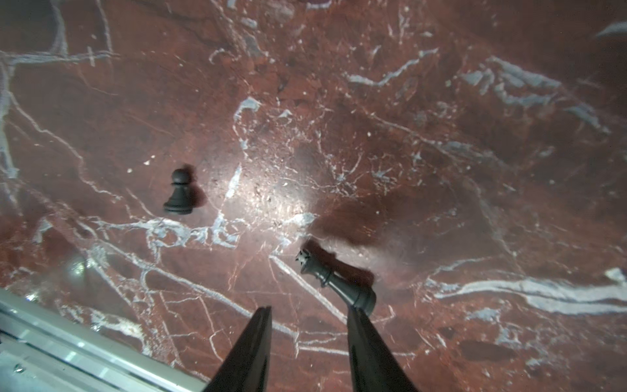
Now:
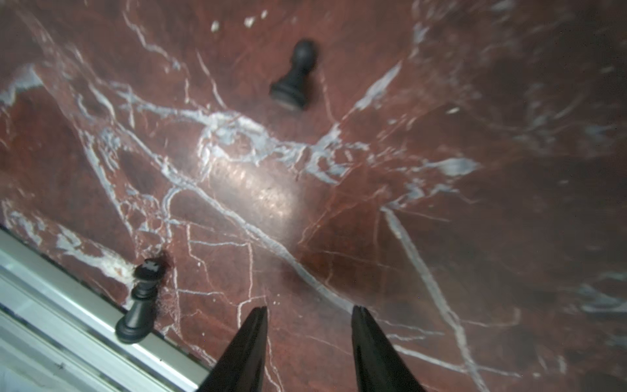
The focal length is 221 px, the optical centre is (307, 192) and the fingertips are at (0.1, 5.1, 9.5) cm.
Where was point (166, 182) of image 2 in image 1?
[137, 268]
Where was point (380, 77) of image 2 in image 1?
[233, 175]
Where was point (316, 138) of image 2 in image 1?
[211, 222]
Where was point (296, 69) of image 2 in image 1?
[177, 186]
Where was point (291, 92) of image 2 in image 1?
[174, 205]
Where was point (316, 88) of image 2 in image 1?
[198, 191]
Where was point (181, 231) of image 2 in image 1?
[158, 297]
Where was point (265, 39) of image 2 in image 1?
[159, 170]
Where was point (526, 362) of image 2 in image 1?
[414, 343]
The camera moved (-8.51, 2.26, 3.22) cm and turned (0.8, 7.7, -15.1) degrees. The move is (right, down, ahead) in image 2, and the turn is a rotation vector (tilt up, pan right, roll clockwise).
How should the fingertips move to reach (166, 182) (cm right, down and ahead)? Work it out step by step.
Match in image 1: (137, 268)
Lens distortion: small
Without the rotation = (137, 268) rotated by (-0.8, -7.7, 15.1) degrees = (66, 224)
Shift in x = 66 − 166 = -100 px
Pixels from centre = 66 − 307 = -241 px
Depth = (focal length × move right − pixels from centre × move ahead) ÷ shift = (221 × (-8.51) − (-241) × 3.22) ÷ (-100) = (-1880.71 − (-776.02)) ÷ (-100) = -1104.69 ÷ (-100) = 11.0 cm
Right of the camera = (x − centre x) × depth ÷ focal length = (166 − 307) × 11.0 ÷ 221 = -7.0 cm
Down from the camera = (y − centre y) × depth ÷ focal length = (182 − 192) × 11.0 ÷ 221 = -0.5 cm
Offset = (right, down, depth) − fingertips = (-7.0, -0.5, 11.0) − (0.1, 5.1, 9.5) = (-7.1, -5.6, 1.5) cm
Between the fingers? no
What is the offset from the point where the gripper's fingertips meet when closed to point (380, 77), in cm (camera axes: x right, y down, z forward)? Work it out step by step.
Match in image 1: (233, 175)
Lens distortion: small
Without the rotation = (233, 175) rotated by (-0.8, -7.7, 15.1) degrees = (206, 154)
Shift in x = 206 − 380 = -174 px
Pixels from centre = 206 − 307 = -101 px
Depth = (focal length × move right − pixels from centre × move ahead) ÷ shift = (221 × (-8.51) − (-101) × 3.22) ÷ (-174) = (-1880.71 − (-325.22)) ÷ (-174) = -1555.49 ÷ (-174) = 8.9 cm
Right of the camera ≈ 3.0 cm
Down from the camera ≈ -4.4 cm
Offset = (right, down, depth) − fingertips = (3.0, -4.4, 8.9) − (0.1, 5.1, 9.5) = (2.9, -9.5, -0.6) cm
Between the fingers? no
